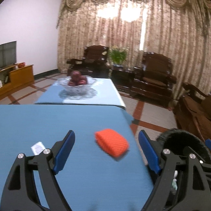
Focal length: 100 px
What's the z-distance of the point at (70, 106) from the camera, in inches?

It's roughly 20.3 in from the lens.

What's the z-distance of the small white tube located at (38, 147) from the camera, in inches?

It's roughly 10.3 in from the lens.

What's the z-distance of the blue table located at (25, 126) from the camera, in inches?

It's roughly 13.4 in from the lens.

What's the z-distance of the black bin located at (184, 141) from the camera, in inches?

It's roughly 13.2 in from the lens.

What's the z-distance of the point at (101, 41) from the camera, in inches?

It's roughly 94.8 in from the lens.

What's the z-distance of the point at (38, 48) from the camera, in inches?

It's roughly 93.8 in from the lens.

